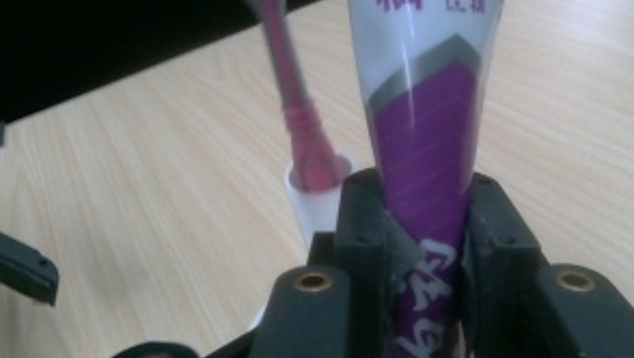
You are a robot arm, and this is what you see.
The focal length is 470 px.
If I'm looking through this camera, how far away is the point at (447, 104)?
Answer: The point at (447, 104) sits about 78 millimetres away.
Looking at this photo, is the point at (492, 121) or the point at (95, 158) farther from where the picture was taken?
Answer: The point at (95, 158) is deeper.
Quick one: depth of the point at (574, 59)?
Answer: 337 millimetres from the camera.
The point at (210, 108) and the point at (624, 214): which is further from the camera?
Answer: The point at (210, 108) is further away.
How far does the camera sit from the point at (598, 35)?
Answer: Its depth is about 355 millimetres.
